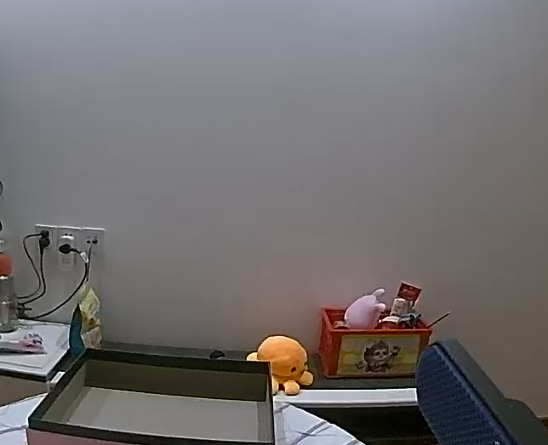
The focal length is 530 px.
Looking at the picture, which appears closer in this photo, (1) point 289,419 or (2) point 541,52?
(1) point 289,419

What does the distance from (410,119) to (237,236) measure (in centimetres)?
67.8

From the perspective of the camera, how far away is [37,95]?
1566 millimetres

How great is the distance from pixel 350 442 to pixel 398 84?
1287mm

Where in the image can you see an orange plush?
(284, 361)

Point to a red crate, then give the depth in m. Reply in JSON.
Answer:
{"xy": [369, 348], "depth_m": 1.511}

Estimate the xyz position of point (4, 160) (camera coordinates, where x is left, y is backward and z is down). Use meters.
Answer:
(0.898, -1.585, -0.204)

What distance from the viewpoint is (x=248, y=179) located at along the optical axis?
1.64 m

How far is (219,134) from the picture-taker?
1.62 meters

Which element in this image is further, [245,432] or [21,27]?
[21,27]

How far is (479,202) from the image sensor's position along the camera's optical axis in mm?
1705

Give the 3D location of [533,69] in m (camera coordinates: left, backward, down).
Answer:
(-0.953, -1.666, -0.525)

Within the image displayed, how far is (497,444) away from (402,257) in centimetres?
167.0

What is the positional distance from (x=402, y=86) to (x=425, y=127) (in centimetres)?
15.2

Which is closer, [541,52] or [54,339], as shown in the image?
[54,339]

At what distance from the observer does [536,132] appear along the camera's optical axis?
5.552ft

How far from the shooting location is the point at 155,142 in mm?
1611

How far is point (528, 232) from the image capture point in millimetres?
1731

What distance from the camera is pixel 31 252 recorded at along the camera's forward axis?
161.6cm
